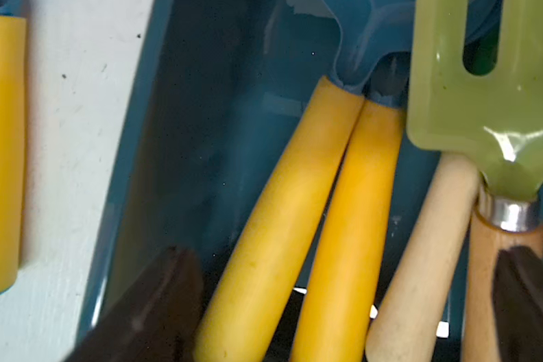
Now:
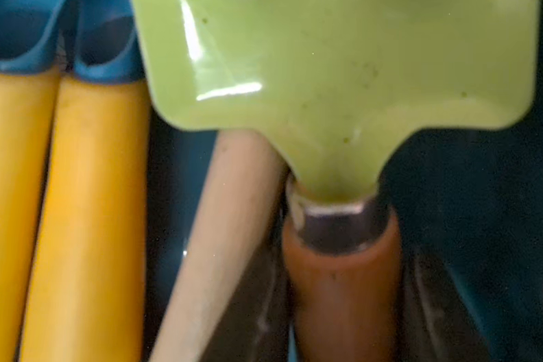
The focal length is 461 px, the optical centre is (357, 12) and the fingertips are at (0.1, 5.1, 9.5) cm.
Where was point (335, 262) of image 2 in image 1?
[507, 234]
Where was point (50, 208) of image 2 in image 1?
[347, 173]
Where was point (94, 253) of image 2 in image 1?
[366, 208]
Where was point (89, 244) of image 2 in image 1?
[365, 202]
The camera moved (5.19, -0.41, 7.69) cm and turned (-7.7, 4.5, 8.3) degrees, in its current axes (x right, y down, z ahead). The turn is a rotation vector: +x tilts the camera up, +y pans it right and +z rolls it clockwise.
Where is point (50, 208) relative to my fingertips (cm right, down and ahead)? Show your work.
Match in image 1: (347, 173)
Lens distortion: small
Without the rotation = (347, 173) rotated by (7.7, -4.5, -8.3) degrees = (330, 109)
Parallax in x = 330 - 50 = 280 px
Pixels from centre = 330 - 357 = -27 px
Depth = (focal length · move right - pixels from centre · move ahead) / parallax = (461 · 5.19 - (-27) · 7.69) / 280 = (2392.59 - (-207.63)) / 280 = 2600.22 / 280 = 9.3 cm
Right of the camera ≈ -6.2 cm
Down from the camera ≈ 3.7 cm
Offset = (right, down, depth) - fingertips = (-6.2, 3.7, 9.3) - (0.1, 5.1, 9.5) = (-6.3, -1.4, -0.2) cm
Between the fingers? no
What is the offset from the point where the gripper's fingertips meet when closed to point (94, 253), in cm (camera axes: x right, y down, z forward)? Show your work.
Match in image 1: (366, 208)
Lens distortion: small
Without the rotation = (366, 208) rotated by (7.7, -4.5, -8.3) degrees = (353, 138)
Parallax in x = 353 - 94 = 259 px
Pixels from centre = 353 - 357 = -4 px
Depth = (focal length · move right - pixels from centre · move ahead) / parallax = (461 · 5.19 - (-4) · 7.69) / 259 = (2392.59 - (-30.76)) / 259 = 2423.35 / 259 = 9.4 cm
Right of the camera ≈ -5.3 cm
Down from the camera ≈ 4.6 cm
Offset = (right, down, depth) - fingertips = (-5.3, 4.6, 9.4) - (0.1, 5.1, 9.5) = (-5.4, -0.5, -0.1) cm
Between the fingers? no
